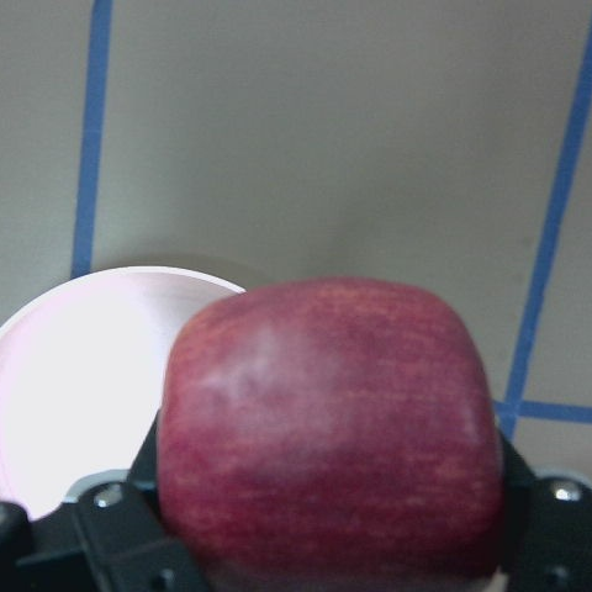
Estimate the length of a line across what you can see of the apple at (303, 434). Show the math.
True span ≈ 7.0 cm
Opposite edges: (157, 434), (497, 434)
Span in the image = 497 - 157 = 340 px
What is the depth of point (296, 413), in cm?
10.7
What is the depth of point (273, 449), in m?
0.106
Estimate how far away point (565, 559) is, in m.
0.087
